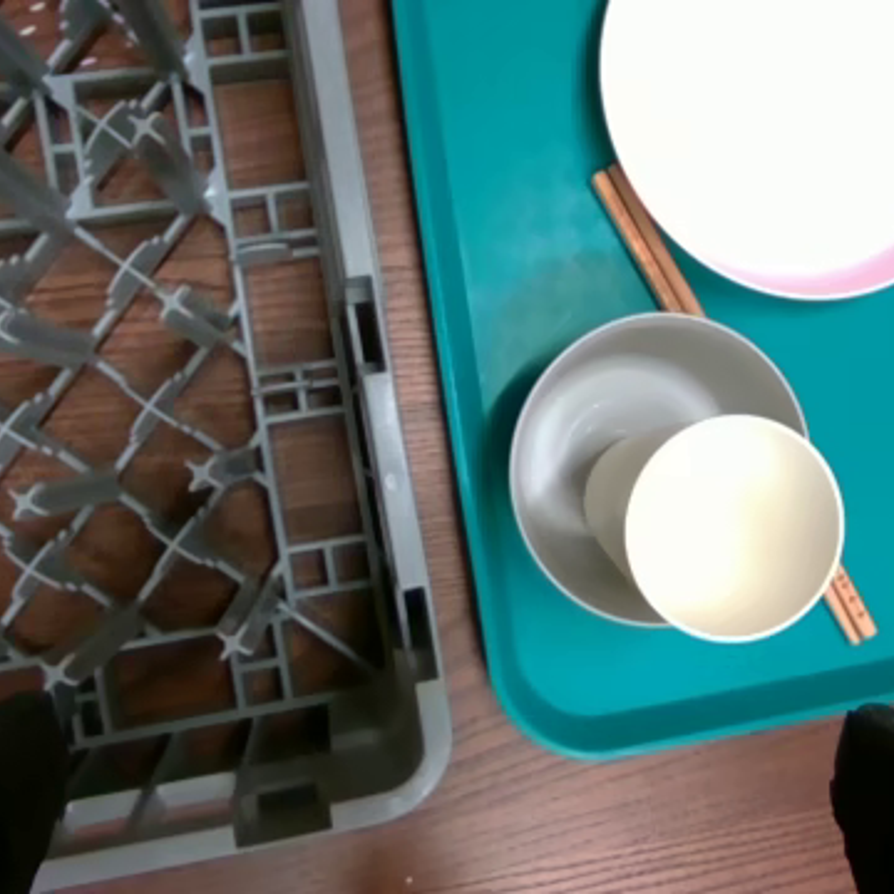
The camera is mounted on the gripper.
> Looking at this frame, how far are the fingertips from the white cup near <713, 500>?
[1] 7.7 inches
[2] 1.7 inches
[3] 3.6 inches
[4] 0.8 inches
[1] 7.7 inches
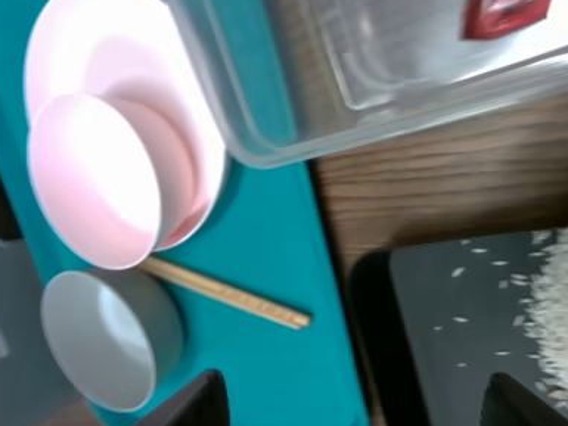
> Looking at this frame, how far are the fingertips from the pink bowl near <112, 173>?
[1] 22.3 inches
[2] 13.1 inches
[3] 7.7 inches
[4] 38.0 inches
[2] 13.1 inches
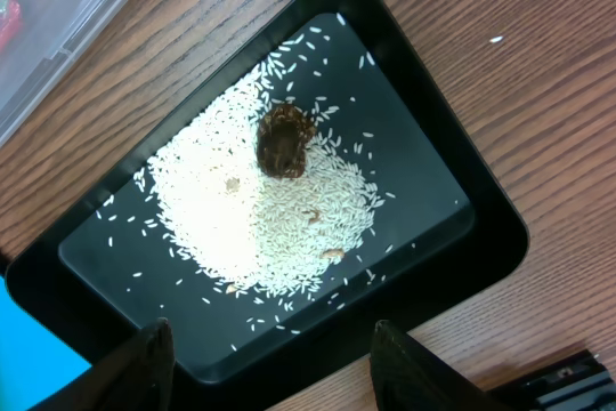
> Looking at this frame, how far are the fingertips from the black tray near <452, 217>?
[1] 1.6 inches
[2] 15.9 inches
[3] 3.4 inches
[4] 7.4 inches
[4] 7.4 inches
